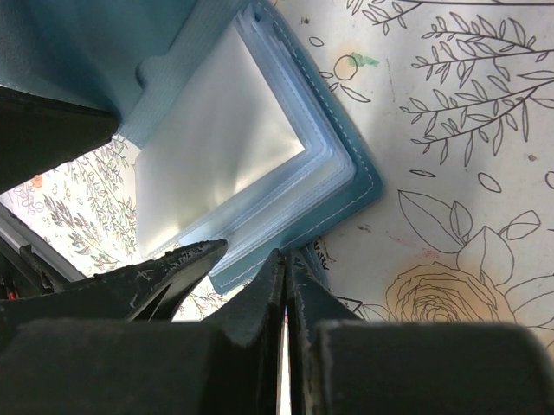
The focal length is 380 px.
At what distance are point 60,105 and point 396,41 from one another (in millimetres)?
131

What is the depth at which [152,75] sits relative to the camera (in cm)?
16.0

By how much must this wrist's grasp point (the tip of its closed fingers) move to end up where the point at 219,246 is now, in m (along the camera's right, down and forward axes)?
(-0.027, -0.004, 0.002)

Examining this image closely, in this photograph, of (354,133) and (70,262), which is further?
(70,262)

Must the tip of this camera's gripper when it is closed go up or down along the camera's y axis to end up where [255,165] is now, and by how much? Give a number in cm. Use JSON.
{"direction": "up", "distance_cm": 3.6}

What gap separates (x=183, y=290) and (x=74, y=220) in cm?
17.7

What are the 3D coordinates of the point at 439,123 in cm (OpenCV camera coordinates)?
(4.7, -2.5, 10.8)

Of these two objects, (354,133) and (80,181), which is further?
(80,181)

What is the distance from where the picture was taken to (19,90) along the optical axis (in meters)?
0.158

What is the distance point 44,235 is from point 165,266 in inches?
10.15

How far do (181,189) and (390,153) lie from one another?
0.320ft

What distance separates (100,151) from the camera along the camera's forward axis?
0.232m

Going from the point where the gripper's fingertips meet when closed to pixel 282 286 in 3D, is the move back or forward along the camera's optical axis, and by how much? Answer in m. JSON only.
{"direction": "back", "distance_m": 0.041}

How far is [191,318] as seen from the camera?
21.1cm

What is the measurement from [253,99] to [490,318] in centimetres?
10.8

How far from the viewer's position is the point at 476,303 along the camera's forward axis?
0.112 meters

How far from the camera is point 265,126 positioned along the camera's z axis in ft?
0.458

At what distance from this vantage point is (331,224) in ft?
0.443

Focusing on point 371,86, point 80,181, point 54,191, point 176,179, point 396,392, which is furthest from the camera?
point 54,191

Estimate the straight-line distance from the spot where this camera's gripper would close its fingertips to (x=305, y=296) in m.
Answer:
0.054

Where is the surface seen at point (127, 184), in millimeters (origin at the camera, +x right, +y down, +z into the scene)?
(-87, -13, 221)

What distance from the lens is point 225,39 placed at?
0.143m

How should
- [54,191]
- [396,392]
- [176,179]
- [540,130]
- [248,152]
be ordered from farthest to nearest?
[54,191] → [176,179] → [248,152] → [540,130] → [396,392]

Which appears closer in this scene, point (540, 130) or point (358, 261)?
point (540, 130)

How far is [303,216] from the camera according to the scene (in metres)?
0.140

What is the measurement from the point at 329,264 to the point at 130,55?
0.115 m

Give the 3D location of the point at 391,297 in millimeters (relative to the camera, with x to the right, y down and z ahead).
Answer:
(40, 32, 130)
